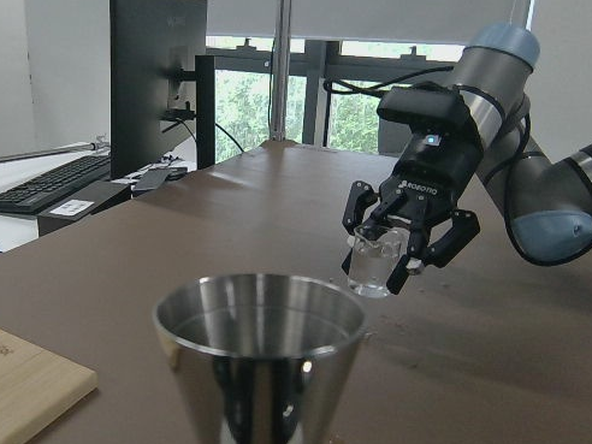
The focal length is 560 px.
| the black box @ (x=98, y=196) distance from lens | 112 cm |
